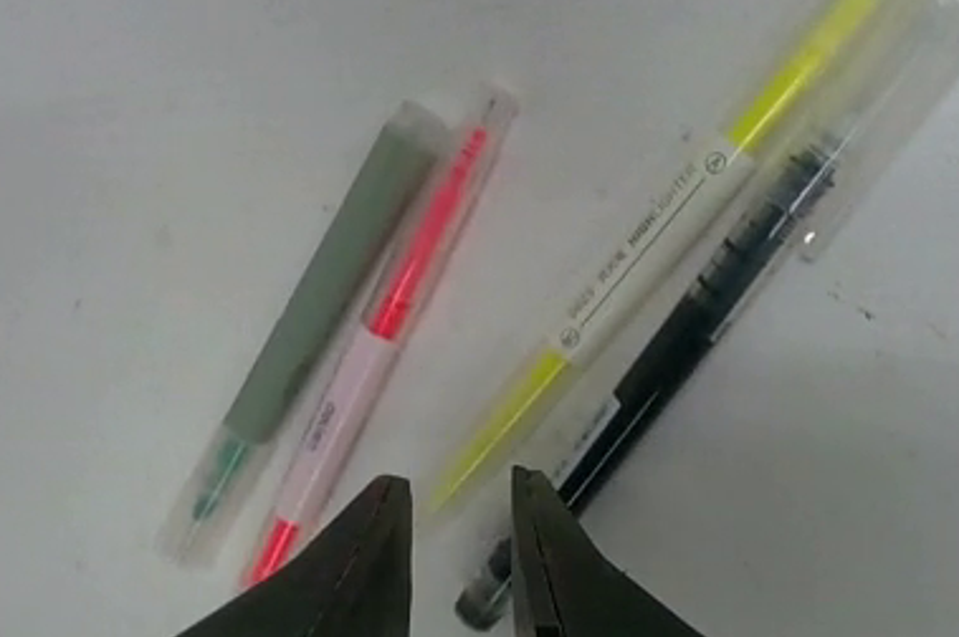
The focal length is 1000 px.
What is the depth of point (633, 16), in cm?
17.8
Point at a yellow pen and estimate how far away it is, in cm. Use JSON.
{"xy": [707, 180], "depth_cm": 17.5}
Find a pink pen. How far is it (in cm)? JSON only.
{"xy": [416, 269], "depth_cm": 19.9}
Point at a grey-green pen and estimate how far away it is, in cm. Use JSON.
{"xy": [416, 137], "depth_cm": 19.5}
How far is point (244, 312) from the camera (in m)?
0.223
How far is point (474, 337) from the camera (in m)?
0.200
